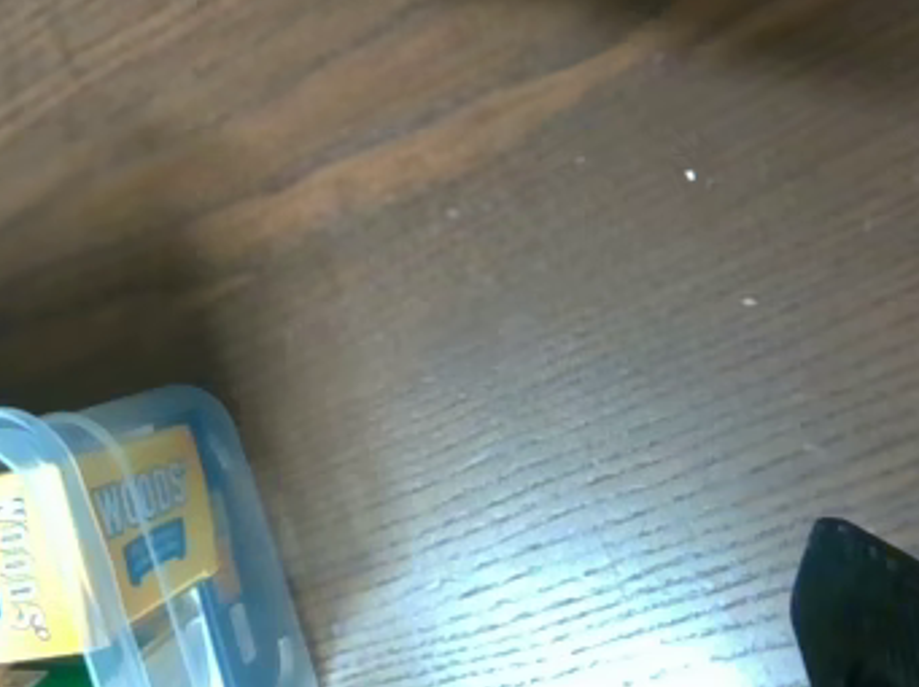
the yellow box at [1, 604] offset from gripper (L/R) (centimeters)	8 to the left
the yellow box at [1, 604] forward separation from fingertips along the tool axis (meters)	0.07
